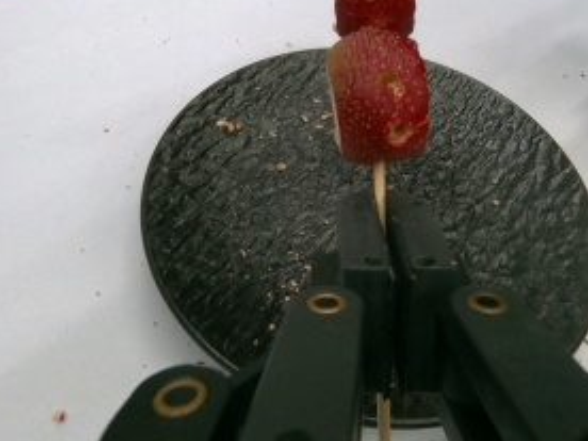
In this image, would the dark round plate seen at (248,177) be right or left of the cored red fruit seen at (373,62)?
left
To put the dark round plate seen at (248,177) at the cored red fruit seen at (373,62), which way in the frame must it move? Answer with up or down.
up
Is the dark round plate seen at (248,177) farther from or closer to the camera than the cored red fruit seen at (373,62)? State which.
farther
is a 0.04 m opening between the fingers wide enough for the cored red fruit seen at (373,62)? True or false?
True
